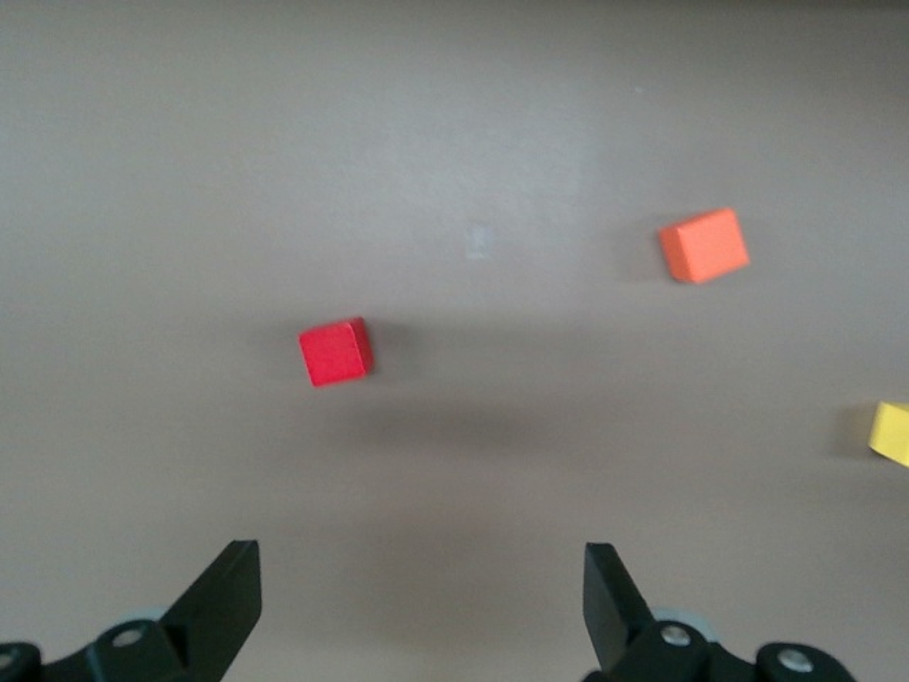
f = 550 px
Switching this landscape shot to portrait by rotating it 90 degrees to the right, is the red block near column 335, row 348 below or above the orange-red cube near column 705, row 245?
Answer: above
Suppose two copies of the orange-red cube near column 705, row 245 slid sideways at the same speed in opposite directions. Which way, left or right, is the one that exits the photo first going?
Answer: right
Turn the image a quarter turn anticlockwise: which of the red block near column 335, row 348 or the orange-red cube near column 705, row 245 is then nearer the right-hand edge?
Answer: the red block
